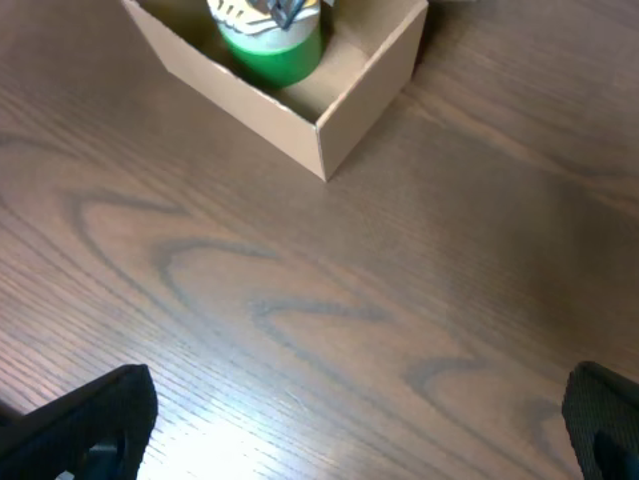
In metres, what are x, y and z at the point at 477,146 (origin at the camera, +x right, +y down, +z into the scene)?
(0.145, -0.086, 0.385)

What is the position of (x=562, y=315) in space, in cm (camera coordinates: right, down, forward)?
(20.4, 6.3, 34.5)

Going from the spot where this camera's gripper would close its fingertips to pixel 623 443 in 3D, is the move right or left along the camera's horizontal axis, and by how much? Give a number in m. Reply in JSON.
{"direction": "right", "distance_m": 0.045}

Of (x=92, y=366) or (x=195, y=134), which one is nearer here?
(x=92, y=366)

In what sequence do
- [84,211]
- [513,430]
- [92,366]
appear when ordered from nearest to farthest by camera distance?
[513,430] < [92,366] < [84,211]

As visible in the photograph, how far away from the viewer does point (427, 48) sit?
412 millimetres

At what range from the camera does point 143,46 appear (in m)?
0.43

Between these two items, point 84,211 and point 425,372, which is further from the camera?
point 84,211

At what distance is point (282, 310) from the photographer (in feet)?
1.19

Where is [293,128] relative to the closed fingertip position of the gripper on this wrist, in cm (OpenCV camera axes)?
(-2.7, -11.7, 22.7)

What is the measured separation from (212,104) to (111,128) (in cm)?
9.5

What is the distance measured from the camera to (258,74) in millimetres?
392

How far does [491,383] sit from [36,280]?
0.39m

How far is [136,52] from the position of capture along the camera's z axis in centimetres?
43.1

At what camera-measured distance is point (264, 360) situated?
0.35 metres

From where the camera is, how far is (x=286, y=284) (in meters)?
0.37

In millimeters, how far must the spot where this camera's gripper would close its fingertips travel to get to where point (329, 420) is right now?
268

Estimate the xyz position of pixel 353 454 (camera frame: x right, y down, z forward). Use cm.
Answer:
(2.7, 16.5, 33.3)

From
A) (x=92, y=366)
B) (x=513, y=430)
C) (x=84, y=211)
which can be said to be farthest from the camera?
(x=84, y=211)

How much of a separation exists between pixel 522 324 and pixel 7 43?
547 millimetres

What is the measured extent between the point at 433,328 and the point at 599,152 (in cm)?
22.7

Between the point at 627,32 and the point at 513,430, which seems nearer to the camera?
the point at 513,430

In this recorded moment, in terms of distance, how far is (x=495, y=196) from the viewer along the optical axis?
14.67 inches

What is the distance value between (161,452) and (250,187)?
22.5cm

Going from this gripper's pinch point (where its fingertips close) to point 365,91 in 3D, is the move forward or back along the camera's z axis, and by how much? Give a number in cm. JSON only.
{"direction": "forward", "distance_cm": 22.4}

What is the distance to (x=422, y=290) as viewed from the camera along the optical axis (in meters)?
0.36

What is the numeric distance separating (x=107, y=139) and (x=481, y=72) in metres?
0.36
